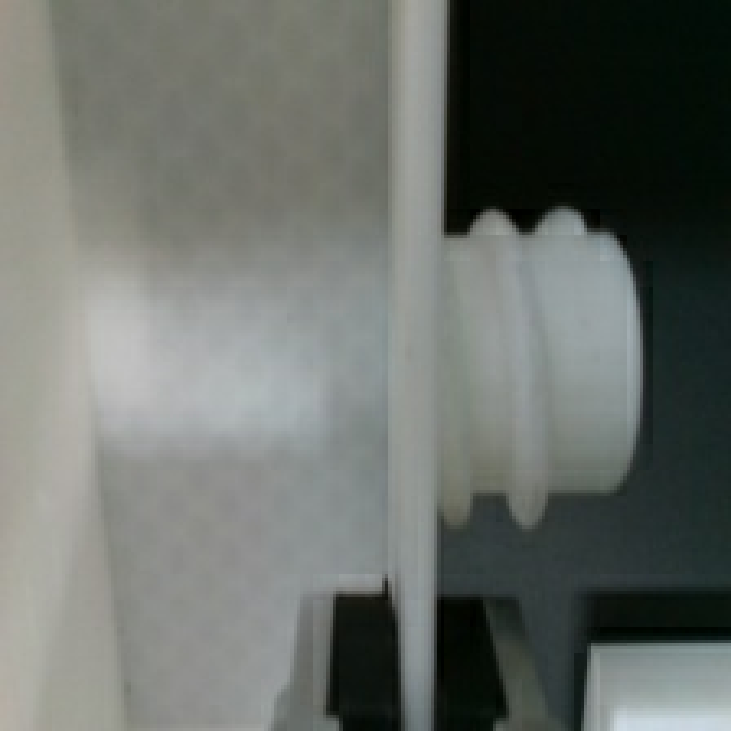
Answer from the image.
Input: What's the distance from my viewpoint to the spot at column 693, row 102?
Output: 0.094 m
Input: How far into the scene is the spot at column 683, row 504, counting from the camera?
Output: 0.109 m
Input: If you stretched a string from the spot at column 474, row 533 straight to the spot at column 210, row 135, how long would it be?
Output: 0.071 m
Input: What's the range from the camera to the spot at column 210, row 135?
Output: 0.100 m
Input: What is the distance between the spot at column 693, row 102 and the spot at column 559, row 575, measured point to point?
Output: 0.058 m
